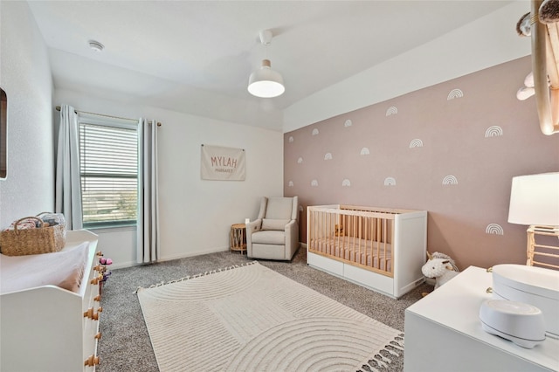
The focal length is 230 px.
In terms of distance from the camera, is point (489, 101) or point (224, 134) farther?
point (224, 134)

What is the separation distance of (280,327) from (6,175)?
6.46ft

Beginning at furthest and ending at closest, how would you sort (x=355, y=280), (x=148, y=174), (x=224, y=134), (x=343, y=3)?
(x=224, y=134), (x=148, y=174), (x=355, y=280), (x=343, y=3)

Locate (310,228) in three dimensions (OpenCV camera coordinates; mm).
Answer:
(434, 593, 3188)

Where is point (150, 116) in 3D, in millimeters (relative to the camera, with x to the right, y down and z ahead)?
(-1851, -998, 3271)

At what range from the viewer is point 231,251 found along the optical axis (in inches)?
150

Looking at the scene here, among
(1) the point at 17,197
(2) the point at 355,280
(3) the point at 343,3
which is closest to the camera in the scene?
(1) the point at 17,197

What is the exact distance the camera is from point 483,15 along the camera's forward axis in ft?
6.68

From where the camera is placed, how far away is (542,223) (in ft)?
3.79

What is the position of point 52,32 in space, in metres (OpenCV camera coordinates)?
(-2.10, -1.42, 2.11)

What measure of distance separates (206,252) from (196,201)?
857 millimetres

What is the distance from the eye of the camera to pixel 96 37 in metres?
2.19

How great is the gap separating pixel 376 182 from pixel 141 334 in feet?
9.52

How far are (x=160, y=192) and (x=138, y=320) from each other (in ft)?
6.15

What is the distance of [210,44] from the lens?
2322 mm

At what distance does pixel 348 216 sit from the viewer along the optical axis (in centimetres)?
281

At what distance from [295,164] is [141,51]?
2804 mm

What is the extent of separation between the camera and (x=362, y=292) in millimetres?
2354

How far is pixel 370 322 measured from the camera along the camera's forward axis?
5.97 feet

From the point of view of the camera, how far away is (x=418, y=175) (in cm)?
259

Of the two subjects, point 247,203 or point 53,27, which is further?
point 247,203

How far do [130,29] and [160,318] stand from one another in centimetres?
258

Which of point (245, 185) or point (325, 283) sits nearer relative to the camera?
point (325, 283)
